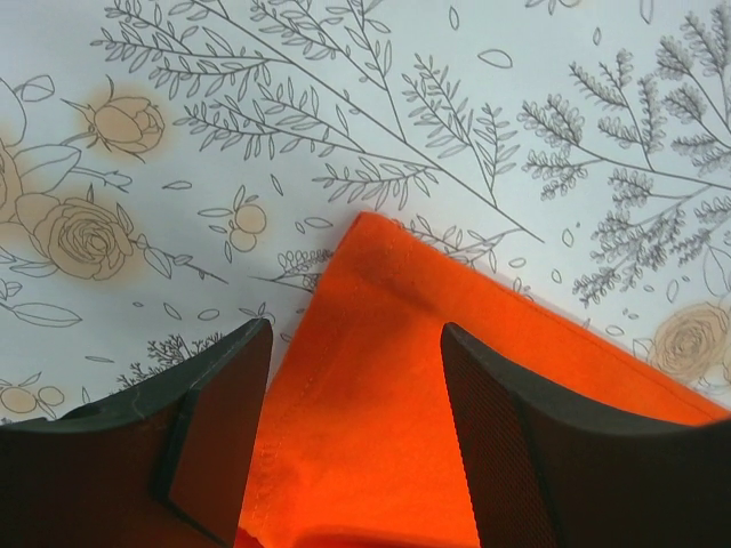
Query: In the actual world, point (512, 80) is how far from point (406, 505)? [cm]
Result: 17.7 cm
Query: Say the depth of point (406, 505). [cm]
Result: 19.9 cm
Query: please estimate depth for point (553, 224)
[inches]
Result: 6.4 in
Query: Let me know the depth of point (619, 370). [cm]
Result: 18.5 cm
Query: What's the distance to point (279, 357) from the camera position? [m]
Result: 0.165 m
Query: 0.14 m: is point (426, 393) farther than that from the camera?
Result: yes
